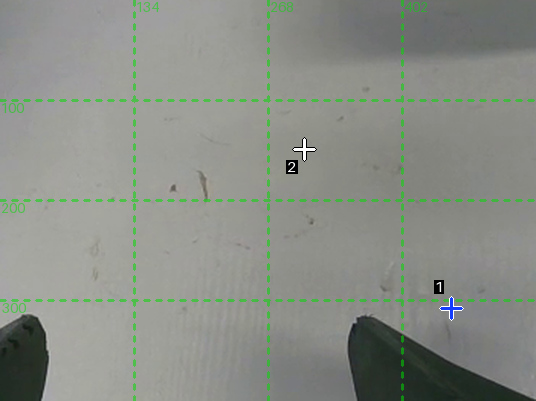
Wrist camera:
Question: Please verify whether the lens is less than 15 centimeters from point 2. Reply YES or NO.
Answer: NO

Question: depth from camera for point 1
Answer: The distance between the lens and point 1 is 23.8 centimeters.

